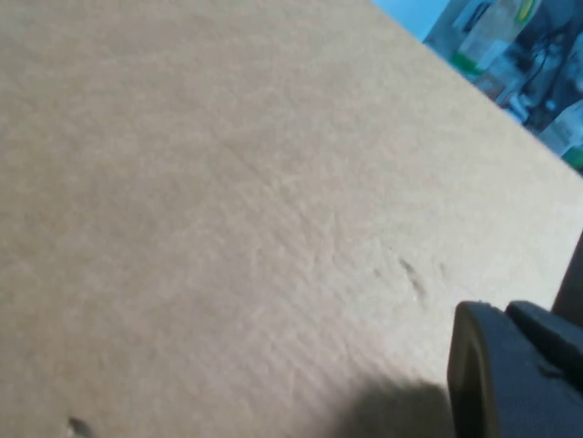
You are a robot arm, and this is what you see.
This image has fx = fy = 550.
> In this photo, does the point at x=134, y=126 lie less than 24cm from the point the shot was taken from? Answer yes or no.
Yes.
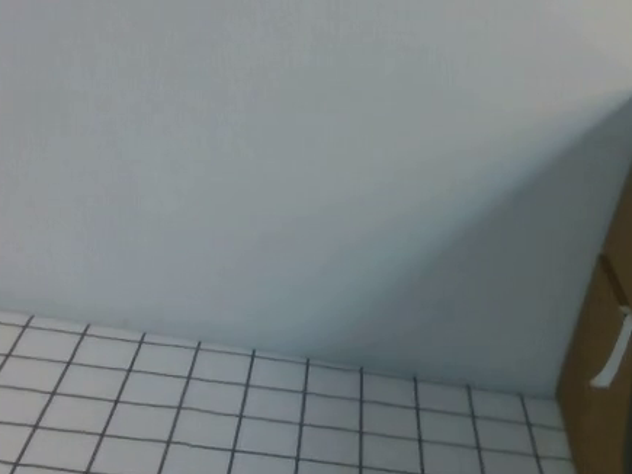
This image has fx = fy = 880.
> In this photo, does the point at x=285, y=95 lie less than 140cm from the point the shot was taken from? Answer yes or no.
Yes.
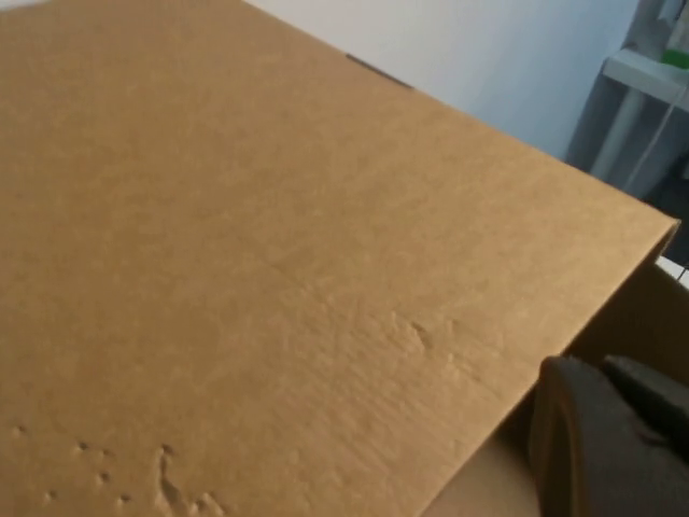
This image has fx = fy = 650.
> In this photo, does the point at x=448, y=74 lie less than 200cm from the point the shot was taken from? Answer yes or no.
Yes.
